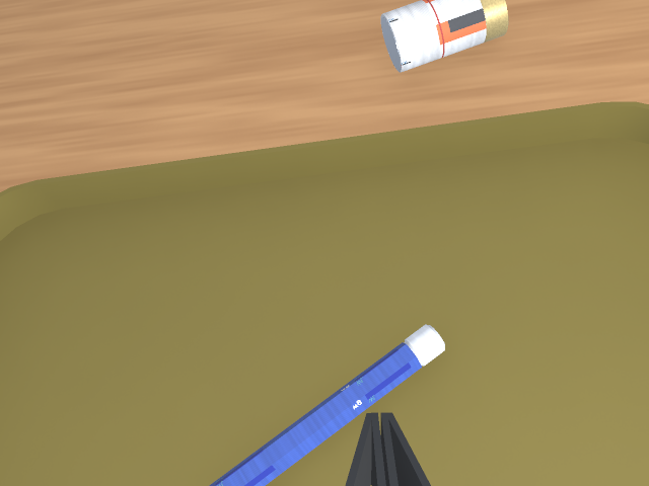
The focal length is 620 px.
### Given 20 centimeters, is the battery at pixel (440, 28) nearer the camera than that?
nope

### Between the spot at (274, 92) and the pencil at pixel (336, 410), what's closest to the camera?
pencil at pixel (336, 410)

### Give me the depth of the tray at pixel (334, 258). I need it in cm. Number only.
23.7

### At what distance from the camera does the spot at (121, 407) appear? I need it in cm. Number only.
22.4

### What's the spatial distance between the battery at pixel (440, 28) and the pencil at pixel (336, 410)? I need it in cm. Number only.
16.2

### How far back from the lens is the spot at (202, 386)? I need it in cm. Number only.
22.2

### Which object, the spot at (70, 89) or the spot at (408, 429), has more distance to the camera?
spot at (70, 89)

